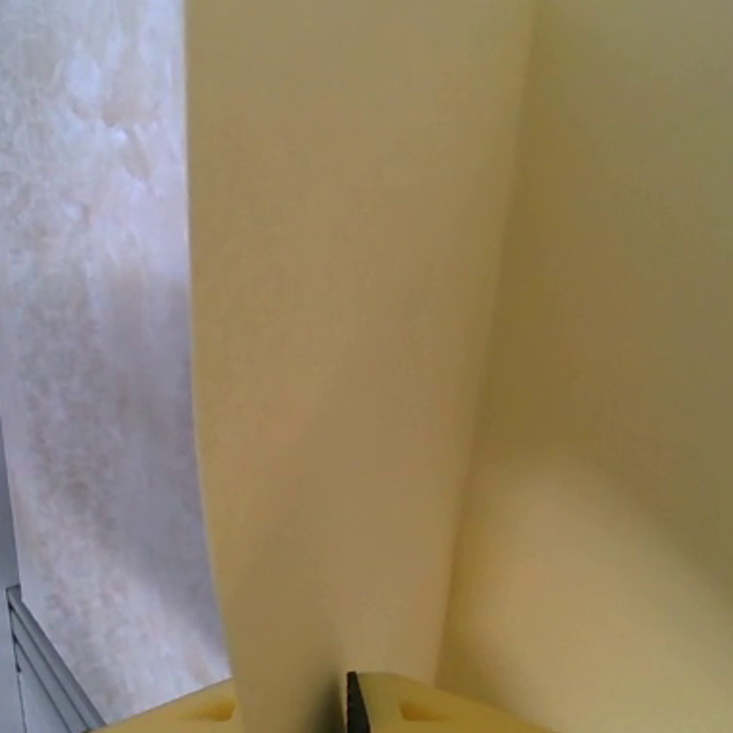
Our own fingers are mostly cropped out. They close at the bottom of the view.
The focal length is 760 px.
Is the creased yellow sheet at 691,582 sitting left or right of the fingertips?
Right.
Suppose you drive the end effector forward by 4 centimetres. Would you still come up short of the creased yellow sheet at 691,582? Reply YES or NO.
NO.
